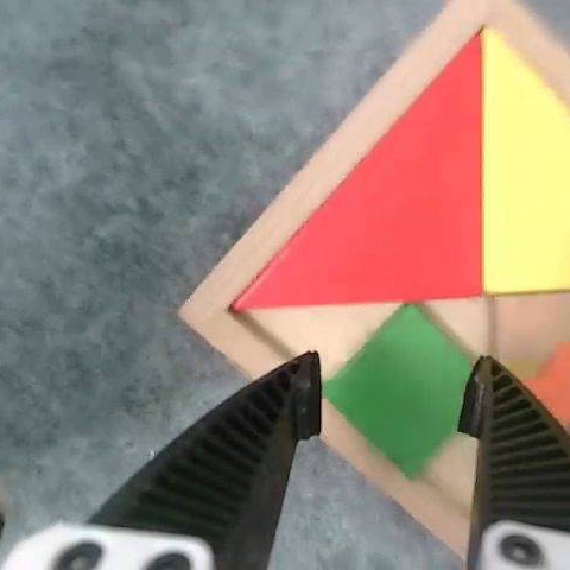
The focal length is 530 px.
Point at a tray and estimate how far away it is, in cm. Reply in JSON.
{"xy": [222, 318], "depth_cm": 14.9}
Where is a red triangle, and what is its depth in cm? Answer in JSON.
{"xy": [406, 214], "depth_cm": 14.4}
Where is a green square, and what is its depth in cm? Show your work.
Pixel: (405, 398)
Opposite edges: (363, 436), (456, 343)
Apparent size = √((456 - 363)² + (436 - 343)²) = 132 px
Actual size ≈ 3.8 cm
Depth = focal length × actual size / apparent size = 530 × 3.8 / 132 = 15.3 cm
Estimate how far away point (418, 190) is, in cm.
14.3
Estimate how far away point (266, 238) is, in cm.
14.5
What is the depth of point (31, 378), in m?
0.156
